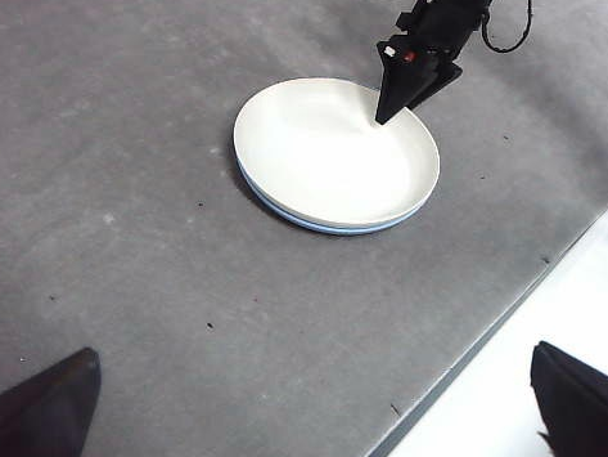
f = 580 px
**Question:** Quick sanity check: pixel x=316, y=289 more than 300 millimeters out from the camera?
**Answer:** Yes

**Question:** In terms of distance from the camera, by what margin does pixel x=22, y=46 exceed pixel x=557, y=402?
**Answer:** 517 millimeters

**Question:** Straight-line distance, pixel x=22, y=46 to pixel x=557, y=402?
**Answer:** 661 millimeters

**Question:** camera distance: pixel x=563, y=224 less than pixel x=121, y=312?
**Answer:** No

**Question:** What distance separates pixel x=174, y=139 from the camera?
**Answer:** 579 millimeters

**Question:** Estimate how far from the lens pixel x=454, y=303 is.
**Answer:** 512 millimeters

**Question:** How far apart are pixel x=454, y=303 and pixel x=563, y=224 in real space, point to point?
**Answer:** 163 millimeters

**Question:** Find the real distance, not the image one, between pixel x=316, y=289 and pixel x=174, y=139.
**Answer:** 212 millimeters

